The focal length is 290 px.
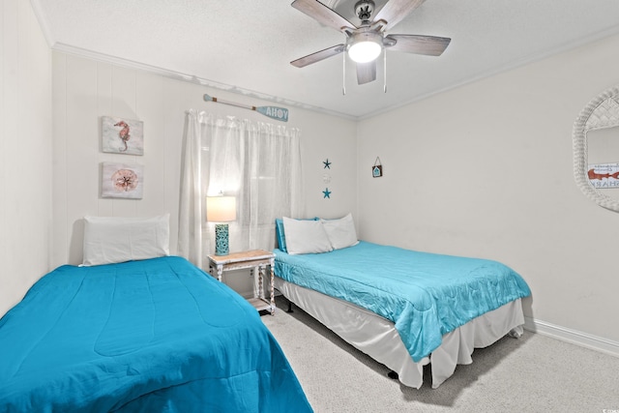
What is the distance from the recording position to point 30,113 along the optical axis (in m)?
1.85

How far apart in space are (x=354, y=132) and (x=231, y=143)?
6.59 ft

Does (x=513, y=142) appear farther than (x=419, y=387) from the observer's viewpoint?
Yes

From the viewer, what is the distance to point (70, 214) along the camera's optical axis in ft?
8.05

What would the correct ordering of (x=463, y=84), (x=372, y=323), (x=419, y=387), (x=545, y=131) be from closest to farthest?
(x=419, y=387), (x=372, y=323), (x=545, y=131), (x=463, y=84)

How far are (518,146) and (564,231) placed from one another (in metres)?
0.84

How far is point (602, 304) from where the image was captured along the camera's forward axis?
227cm

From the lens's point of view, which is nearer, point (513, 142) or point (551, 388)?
point (551, 388)

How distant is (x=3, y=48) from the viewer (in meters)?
1.43

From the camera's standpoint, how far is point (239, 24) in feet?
6.80

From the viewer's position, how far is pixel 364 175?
4.30 m

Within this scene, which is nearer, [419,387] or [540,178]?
[419,387]

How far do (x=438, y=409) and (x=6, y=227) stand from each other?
2.56m

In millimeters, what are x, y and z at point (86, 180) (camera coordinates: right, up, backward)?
(-1961, 230, -2521)

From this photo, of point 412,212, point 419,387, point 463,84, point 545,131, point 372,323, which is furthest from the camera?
point 412,212

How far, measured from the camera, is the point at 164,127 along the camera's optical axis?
114 inches

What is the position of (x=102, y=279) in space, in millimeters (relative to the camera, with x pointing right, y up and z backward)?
(-1412, -494, -1951)

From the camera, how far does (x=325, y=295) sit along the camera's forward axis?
256 cm

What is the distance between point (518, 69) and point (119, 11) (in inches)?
131

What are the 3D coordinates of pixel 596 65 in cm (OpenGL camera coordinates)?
(227, 112, -227)

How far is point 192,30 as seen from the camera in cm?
214

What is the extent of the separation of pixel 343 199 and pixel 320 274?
6.06ft

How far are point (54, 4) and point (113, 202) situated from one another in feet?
4.91
